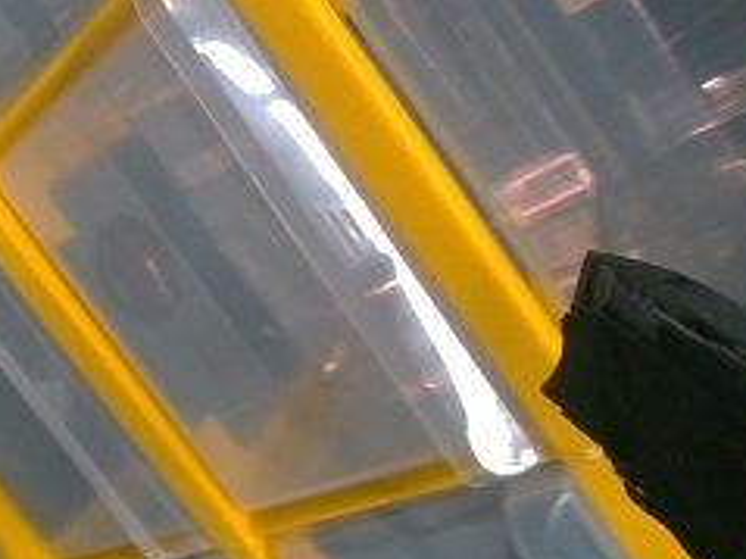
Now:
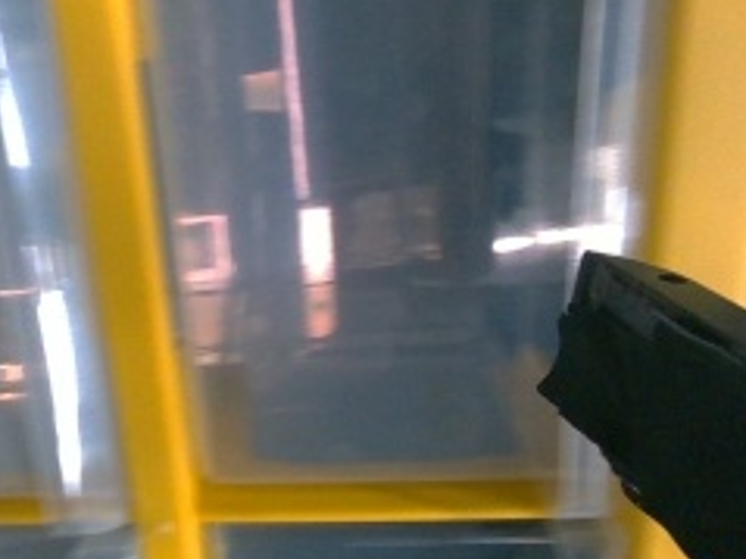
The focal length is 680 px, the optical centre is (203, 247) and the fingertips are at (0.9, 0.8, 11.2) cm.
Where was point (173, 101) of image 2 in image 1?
[397, 43]
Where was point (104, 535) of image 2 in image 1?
[523, 477]
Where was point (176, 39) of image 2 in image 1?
out of view
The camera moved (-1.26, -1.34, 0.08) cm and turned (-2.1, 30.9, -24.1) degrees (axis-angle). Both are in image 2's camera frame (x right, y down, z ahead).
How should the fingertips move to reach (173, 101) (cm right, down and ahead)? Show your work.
In image 1: (397, 43)
Lens distortion: small
With the camera's turn undone = (397, 43) rotated by (2.1, -30.9, 24.1) degrees = (104, 42)
Disparity in x = 104 - 173 = -69 px
Pixels from centre = 104 - 203 = -99 px
Depth = (focal length * move right - pixels from centre * move ahead) / disparity = (680 * (-1.26) - (-99) * 0.08) / (-69) = (-856.8 - (-7.92)) / (-69) = -848.88 / (-69) = 12.3 cm
Right of the camera = (x - centre x) * depth / focal length = (173 - 203) * 12.3 / 680 = -0.5 cm
Down from the camera = (y - centre y) * depth / focal length = (101 - 247) * 12.3 / 680 = -2.6 cm
From the fingertips = (right, down, depth) - fingertips = (-0.5, -2.6, 12.3) - (0.9, 0.8, 11.2) = (-1.4, -3.4, 1.1) cm
Would closing now pinch that exact spot? no
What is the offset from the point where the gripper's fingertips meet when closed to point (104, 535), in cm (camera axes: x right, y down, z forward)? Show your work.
In image 1: (523, 477)
Lens distortion: small
With the camera's turn undone = (523, 477) rotated by (2.1, -30.9, 24.1) degrees = (38, 466)
Disparity in y = 466 - 535 = -69 px
Pixels from centre = 466 - 247 = 219 px
Depth = (focal length * move down - pixels from centre * move ahead) / disparity = (680 * (-1.34) - 219 * 0.08) / (-69) = (-911.2 - 17.52) / (-69) = -928.72 / (-69) = 13.5 cm
Right of the camera = (x - centre x) * depth / focal length = (104 - 203) * 13.5 / 680 = -2.0 cm
Down from the camera = (y - centre y) * depth / focal length = (535 - 247) * 13.5 / 680 = 5.7 cm
From the fingertips = (right, down, depth) - fingertips = (-2.0, 5.7, 13.5) - (0.9, 0.8, 11.2) = (-2.9, 4.9, 2.3) cm
Would closing now pinch that exact spot? no
